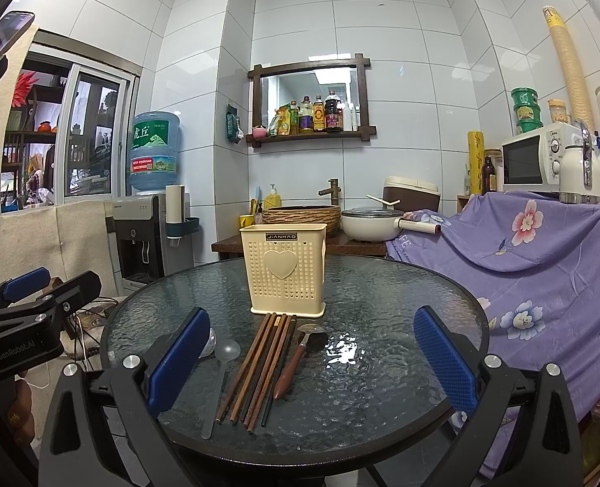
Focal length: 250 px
Operator: What's the 3D distance pixel (358,221) to pixel (237,40) in centimetres?
Robot: 134.9 centimetres
Operator: Does pixel (425,421) sit beyond the 30 centimetres mark from the camera? (Y/N)
Robot: N
Operator: How far away does pixel (237,402) sit from the point where this was shot in centimetres?
Robot: 22.2 centimetres
